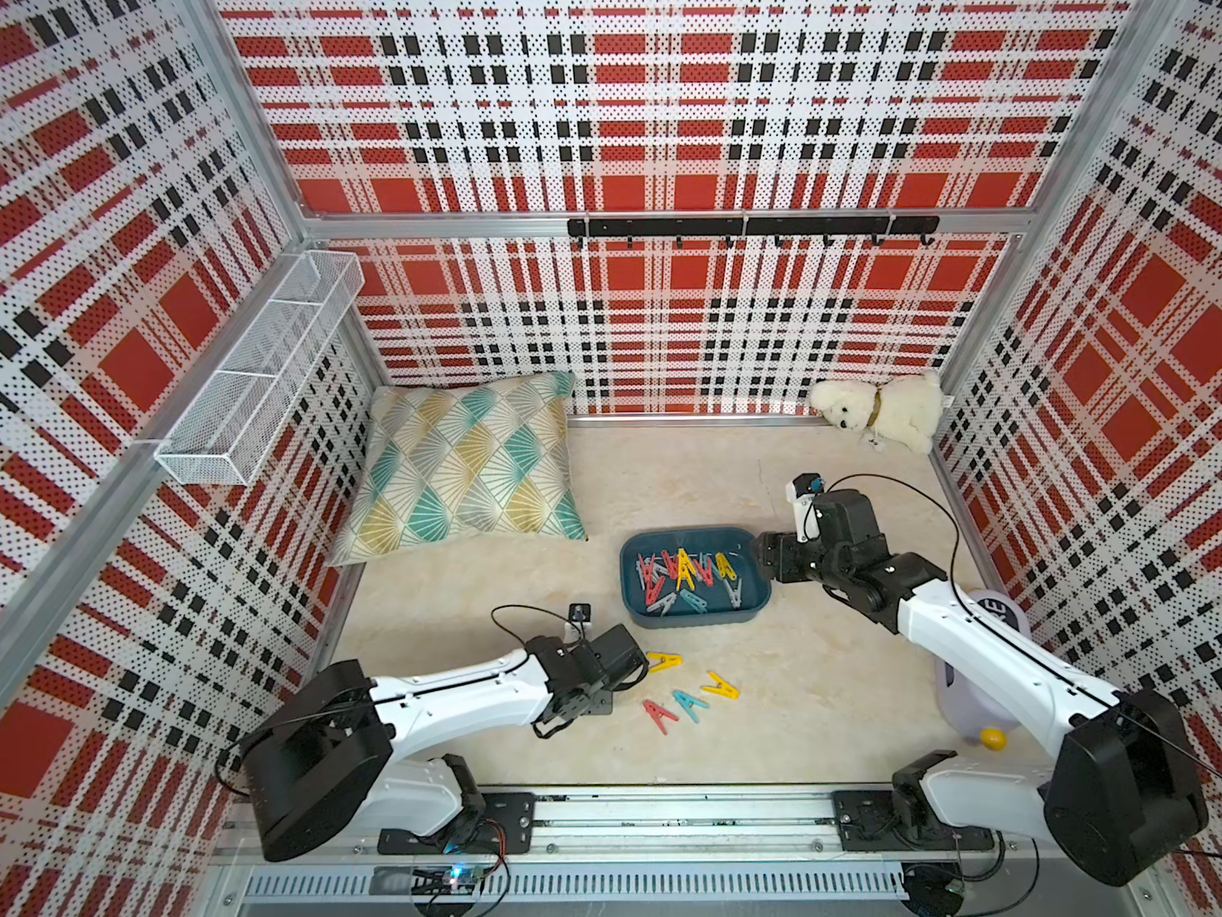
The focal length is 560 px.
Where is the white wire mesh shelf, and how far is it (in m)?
(225, 432), 0.704 m
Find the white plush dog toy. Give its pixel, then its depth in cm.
(906, 413), 116.0 cm
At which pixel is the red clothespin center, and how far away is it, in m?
(657, 714), 0.845 m
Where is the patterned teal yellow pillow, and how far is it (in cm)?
(491, 458), 95.2 cm
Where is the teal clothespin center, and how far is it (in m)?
(686, 702), 0.851 m
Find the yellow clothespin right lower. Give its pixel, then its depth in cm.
(725, 688), 86.0 cm
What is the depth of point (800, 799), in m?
0.784
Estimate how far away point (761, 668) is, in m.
0.894
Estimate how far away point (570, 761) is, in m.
0.807
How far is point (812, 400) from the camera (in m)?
1.221
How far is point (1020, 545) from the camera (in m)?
0.996
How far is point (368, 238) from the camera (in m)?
0.950
